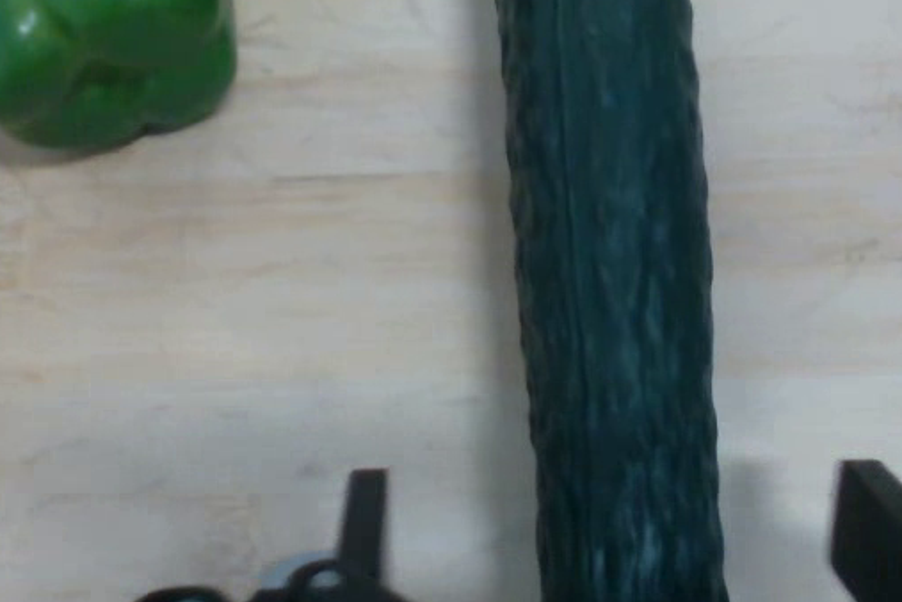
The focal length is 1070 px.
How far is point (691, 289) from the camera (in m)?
0.189
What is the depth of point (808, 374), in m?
0.213
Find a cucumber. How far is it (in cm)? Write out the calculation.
Position in the image: (596, 24)
Edge pixels: (520, 314), (708, 301)
Size in the image = sqrt((708 - 520)^2 + (314 - 301)^2) = 188 px
Actual size ≈ 3.3 cm
Depth = focal length * actual size / size in the image = 1070 * 3.3 / 188 = 18.8 cm
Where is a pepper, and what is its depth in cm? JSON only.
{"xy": [70, 48], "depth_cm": 20.3}
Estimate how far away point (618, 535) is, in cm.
18.1
